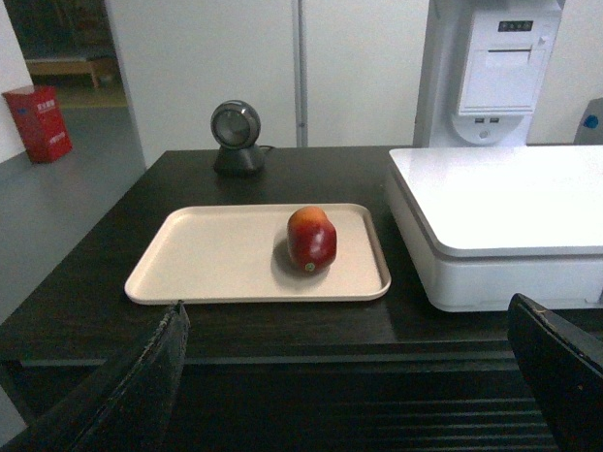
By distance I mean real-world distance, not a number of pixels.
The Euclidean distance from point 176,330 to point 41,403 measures 41.9 cm.
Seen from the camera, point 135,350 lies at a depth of 8.1 cm.
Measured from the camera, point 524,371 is 9.1 cm away.
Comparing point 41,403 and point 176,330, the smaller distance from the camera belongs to point 176,330.
